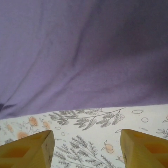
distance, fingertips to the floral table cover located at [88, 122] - 8.0 centimeters
